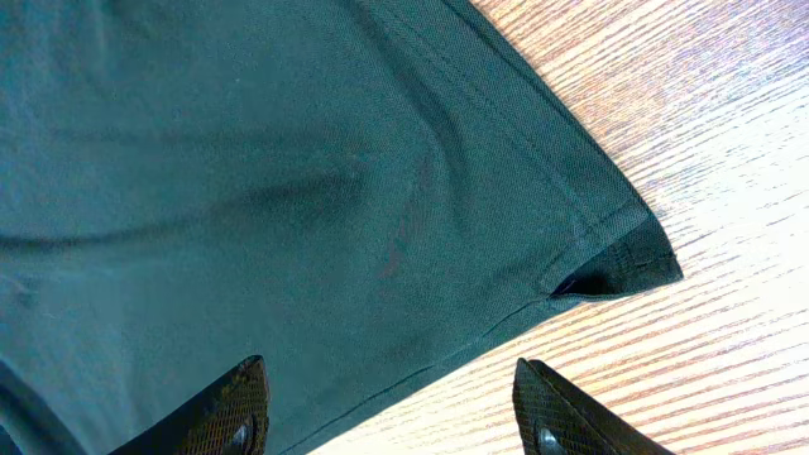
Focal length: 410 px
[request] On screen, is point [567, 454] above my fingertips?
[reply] no
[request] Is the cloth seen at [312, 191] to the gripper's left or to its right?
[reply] left
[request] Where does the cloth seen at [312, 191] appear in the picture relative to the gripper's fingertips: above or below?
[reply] above
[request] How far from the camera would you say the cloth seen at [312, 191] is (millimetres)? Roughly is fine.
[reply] approx. 193 mm
